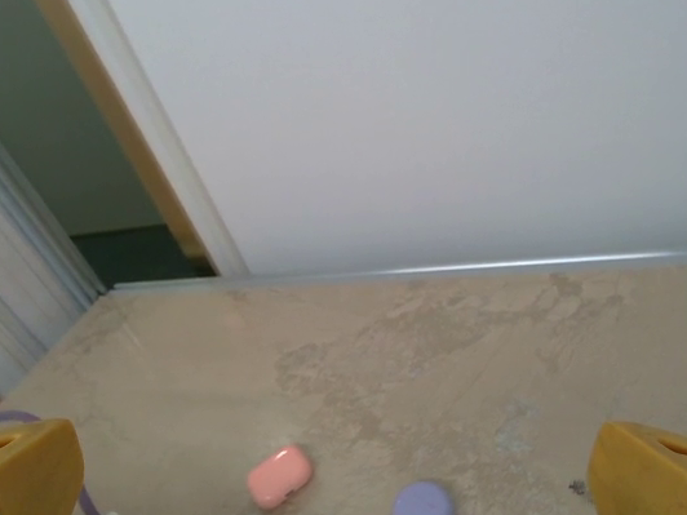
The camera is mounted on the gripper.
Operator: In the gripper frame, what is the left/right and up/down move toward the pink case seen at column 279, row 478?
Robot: 5.0 cm to the left and 31.5 cm down
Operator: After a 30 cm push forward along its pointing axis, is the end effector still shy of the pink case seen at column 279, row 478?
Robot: No
